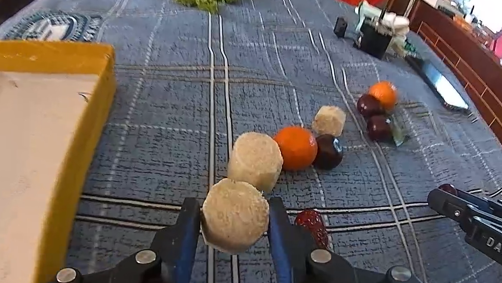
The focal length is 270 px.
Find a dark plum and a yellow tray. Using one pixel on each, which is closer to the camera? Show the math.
Dark plum: pixel (328, 151), depth ≈ 20.6 cm
Yellow tray: pixel (77, 138), depth ≈ 14.2 cm
Compare the depths: 14.2 < 20.6
Closer: yellow tray
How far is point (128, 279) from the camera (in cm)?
6.2
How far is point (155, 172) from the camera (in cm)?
18.2
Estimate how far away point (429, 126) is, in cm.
29.3
